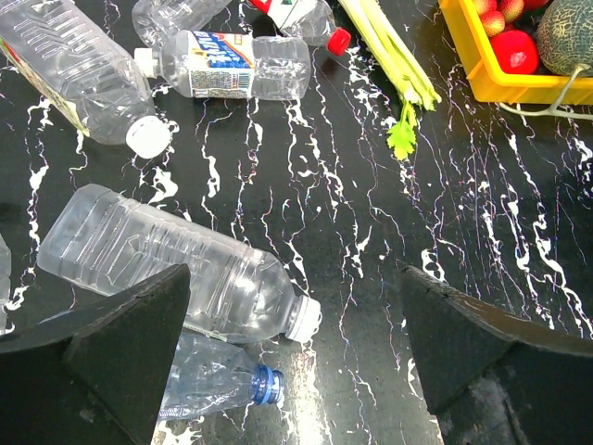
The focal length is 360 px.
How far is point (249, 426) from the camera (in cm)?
32.5
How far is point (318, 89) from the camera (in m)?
0.49
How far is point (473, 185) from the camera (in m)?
0.48
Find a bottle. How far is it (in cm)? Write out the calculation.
Pixel: (65, 55)
Opposite edges: (54, 104), (114, 41)
Apparent size = √((114 − 54)² + (104 − 41)²) = 87 px
Real size ≈ 8.8 cm
Depth = focal length × real size ÷ apparent size = 360 × 8.8 ÷ 87 = 36.4 cm
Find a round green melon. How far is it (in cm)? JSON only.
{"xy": [565, 30], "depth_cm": 44.5}
